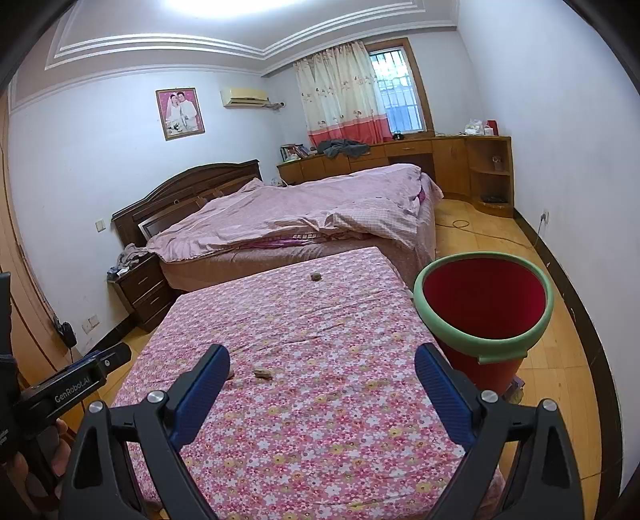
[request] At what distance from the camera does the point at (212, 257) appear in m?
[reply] Approximately 1.325 metres
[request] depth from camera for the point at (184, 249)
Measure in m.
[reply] Approximately 1.546 metres
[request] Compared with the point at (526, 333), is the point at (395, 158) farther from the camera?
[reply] Yes
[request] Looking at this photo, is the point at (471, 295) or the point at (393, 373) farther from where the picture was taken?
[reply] The point at (471, 295)
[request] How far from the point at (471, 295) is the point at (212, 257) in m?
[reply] Approximately 1.299 metres
